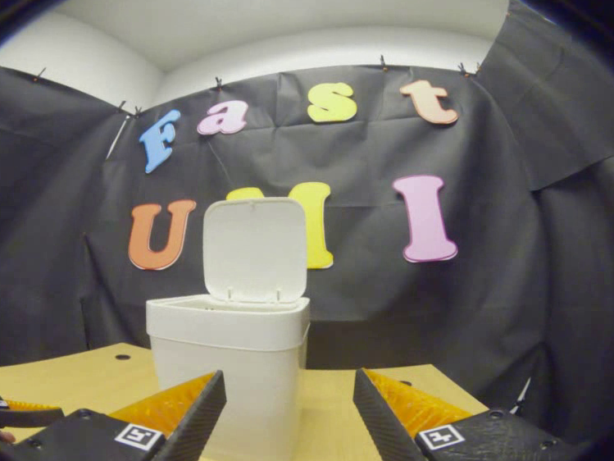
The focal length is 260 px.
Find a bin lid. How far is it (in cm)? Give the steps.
Position in the image: (254, 232)
Edges: (202, 250), (306, 250)
Span in pixels = 306 − 202 = 104 px
Actual span ≈ 19.1 cm
Distance = focal length × actual span ÷ span in pixels = 260 × 19.1 ÷ 104 = 47.8 cm
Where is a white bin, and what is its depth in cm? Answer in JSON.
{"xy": [233, 330], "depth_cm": 26.7}
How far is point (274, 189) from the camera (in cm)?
82.5
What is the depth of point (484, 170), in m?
0.623
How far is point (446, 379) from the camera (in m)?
0.565
